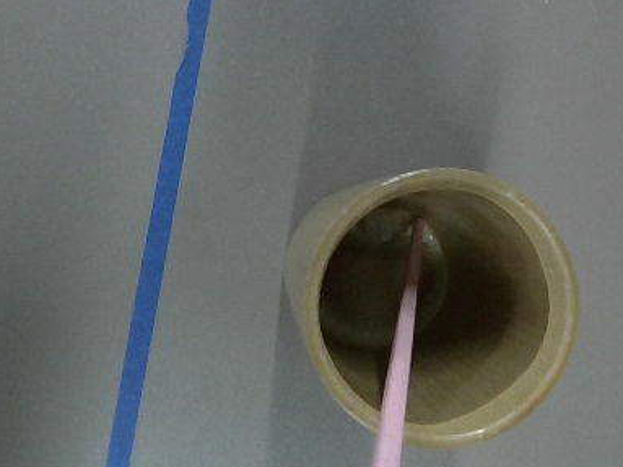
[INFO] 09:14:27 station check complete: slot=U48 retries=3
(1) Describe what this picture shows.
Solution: A tan cup with a thin pink stick reaching into it is seen from above on a grey surface, with a strip of blue tape to its left.
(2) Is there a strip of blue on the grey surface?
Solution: Yes, a blue strip runs along the left side of the surface.
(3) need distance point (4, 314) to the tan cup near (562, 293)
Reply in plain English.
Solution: About 23.6cm.
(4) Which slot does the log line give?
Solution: Slot U48
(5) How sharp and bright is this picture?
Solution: It is rather dim and a little soft, with muted colours.
